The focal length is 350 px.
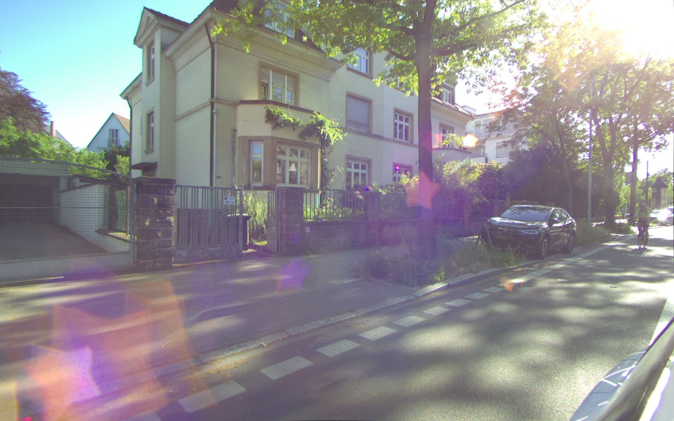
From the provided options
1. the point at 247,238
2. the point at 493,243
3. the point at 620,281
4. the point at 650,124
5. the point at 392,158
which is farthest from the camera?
the point at 650,124

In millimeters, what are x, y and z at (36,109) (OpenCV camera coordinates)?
(-31824, -10033, 37510)

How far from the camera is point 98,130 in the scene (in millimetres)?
52974

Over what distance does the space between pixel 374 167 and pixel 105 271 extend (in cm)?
1468

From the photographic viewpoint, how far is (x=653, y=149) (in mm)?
32783

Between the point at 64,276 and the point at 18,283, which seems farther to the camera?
the point at 64,276

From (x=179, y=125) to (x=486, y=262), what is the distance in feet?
45.1

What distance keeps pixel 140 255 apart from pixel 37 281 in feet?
5.16

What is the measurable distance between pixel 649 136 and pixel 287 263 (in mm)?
40409

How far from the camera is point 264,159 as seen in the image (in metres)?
13.3

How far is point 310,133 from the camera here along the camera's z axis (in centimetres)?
1441

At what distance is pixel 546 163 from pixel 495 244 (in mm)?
20701

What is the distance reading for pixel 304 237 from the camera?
963 cm

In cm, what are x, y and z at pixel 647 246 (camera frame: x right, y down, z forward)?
(1255, 153, 1388)

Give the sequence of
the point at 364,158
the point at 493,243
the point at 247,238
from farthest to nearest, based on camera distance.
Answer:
the point at 364,158 > the point at 493,243 > the point at 247,238

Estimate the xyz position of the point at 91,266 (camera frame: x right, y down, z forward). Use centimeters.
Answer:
(-446, 108, 645)

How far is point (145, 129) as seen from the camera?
17.3 m

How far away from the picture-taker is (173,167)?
16204 mm

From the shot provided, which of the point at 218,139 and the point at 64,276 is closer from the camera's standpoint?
the point at 64,276

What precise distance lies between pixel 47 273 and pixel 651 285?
1129cm

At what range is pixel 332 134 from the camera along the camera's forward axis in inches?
601

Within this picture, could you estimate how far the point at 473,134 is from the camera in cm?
4204

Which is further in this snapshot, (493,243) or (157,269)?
(493,243)
